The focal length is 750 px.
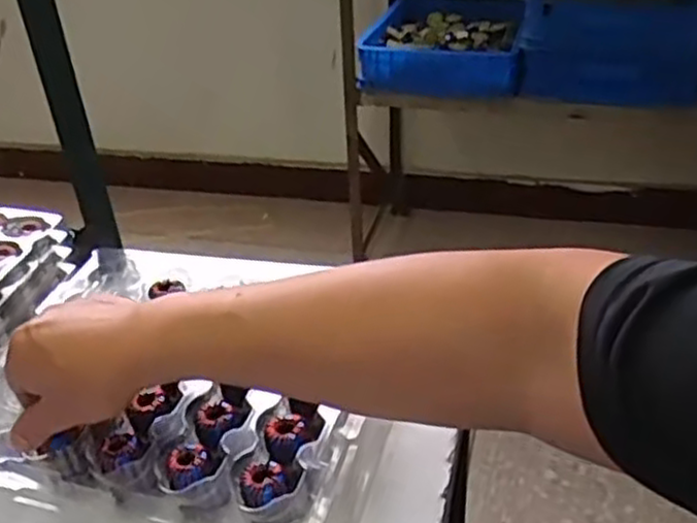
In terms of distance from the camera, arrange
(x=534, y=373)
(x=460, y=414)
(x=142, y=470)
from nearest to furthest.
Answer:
(x=534, y=373) → (x=460, y=414) → (x=142, y=470)

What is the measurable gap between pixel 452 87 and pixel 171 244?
1.023 metres

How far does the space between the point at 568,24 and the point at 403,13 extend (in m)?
0.496

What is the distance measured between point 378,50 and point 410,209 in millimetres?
734

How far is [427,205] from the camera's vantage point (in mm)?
2319

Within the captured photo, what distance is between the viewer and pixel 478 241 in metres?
2.225

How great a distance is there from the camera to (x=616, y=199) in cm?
209.3

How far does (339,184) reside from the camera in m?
2.307

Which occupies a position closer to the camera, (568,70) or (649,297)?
(649,297)

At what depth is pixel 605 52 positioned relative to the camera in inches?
57.79

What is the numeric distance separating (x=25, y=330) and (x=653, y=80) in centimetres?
134.0

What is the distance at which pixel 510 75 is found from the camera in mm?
1497

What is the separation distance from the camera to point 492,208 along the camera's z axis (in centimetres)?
225.3

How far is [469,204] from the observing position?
7.431ft

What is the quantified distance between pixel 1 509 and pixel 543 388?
1.336ft

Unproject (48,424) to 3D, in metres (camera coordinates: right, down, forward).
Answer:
(-0.193, 0.105, 0.471)

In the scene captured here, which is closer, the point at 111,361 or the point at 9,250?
the point at 111,361

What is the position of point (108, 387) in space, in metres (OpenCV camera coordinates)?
(-0.148, 0.078, 0.453)

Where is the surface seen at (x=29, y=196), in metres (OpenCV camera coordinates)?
(-1.095, -0.222, 2.514)

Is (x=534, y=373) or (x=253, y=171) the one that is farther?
(x=253, y=171)

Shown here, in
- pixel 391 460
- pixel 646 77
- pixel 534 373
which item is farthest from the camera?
pixel 646 77

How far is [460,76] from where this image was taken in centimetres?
155.4

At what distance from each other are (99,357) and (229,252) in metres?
1.765
